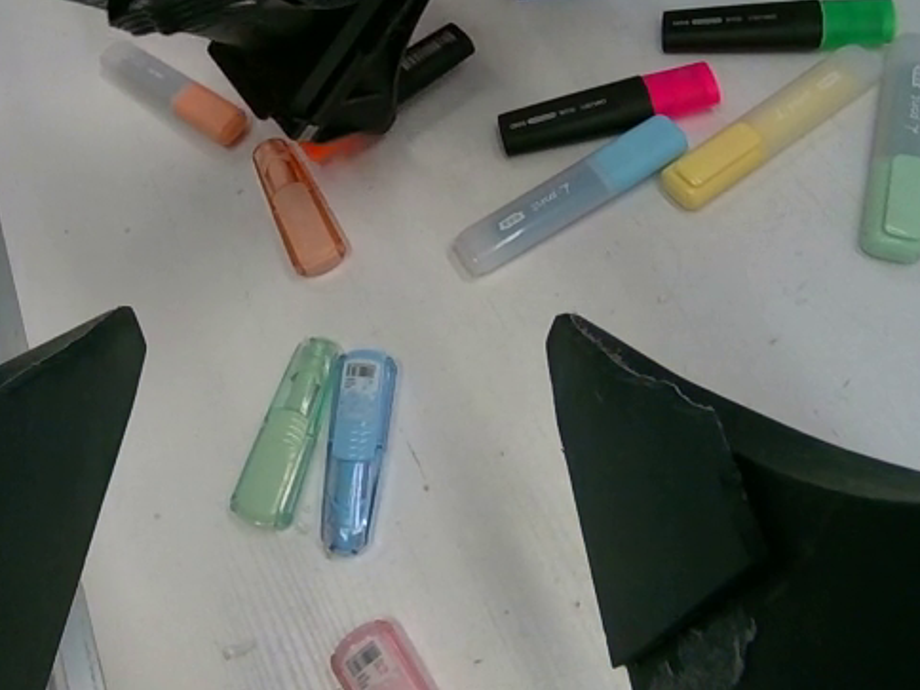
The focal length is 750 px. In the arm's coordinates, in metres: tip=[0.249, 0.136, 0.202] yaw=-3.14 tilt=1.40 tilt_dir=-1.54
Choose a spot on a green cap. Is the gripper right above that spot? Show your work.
Green cap: pixel (865, 19)
Spot straight below the gripper: (438, 504)
Error right in the image ≈ 0.216 m
Error up in the image ≈ 0.212 m
Image right, in the arm's axes = (cos(yaw), sin(yaw)) = (cos(-3.14), sin(-3.14)) = (-1.000, -0.002)
Image up, in the arm's axes = (-sin(yaw), cos(yaw)) = (0.002, -1.000)
Move = error right × image right + error up × image up = 0.216 × (-1.000, -0.002) + 0.212 × (0.002, -1.000) = (-0.216, -0.212) m
Goal = tip + move = (0.249, 0.136) + (-0.216, -0.212) = (0.033, -0.076) m
Distance to move = √((-0.216)² + (-0.212)²) = 0.303 m
Lined up (within 0.02 m)? 0.303 ≥ 0.02, so no
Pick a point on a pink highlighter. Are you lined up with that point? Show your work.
Pink highlighter: pixel (377, 660)
Spot straight below the gripper: (438, 504)
Error right in the image ≈ -0.024 m
Error up in the image ≈ -0.058 m
Image right, in the arm's axes = (cos(yaw), sin(yaw)) = (cos(-3.14), sin(-3.14)) = (-1.000, -0.002)
Image up, in the arm's axes = (-sin(yaw), cos(yaw)) = (0.002, -1.000)
Move = error right × image right + error up × image up = -0.024 × (-1.000, -0.002) + (-0.058) × (0.002, -1.000) = (0.024, 0.058) m
Goal = tip + move = (0.249, 0.136) + (0.024, 0.058) = (0.273, 0.194) m
Distance to move = √(0.024² + 0.058²) = 0.063 m
Lined up (within 0.02 m)? 0.063 ≥ 0.02, so no
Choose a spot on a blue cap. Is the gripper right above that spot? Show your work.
Blue cap: pixel (654, 141)
Spot straight below the gripper: (438, 504)
Error right in the image ≈ 0.108 m
Error up in the image ≈ 0.155 m
Image right, in the arm's axes = (cos(yaw), sin(yaw)) = (cos(-3.14), sin(-3.14)) = (-1.000, -0.002)
Image up, in the arm's axes = (-sin(yaw), cos(yaw)) = (0.002, -1.000)
Move = error right × image right + error up × image up = 0.108 × (-1.000, -0.002) + 0.155 × (0.002, -1.000) = (-0.108, -0.155) m
Goal = tip + move = (0.249, 0.136) + (-0.108, -0.155) = (0.141, -0.019) m
Distance to move = √((-0.108)² + (-0.155)²) = 0.189 m
Lined up (within 0.02 m)? 0.189 ≥ 0.02, so no
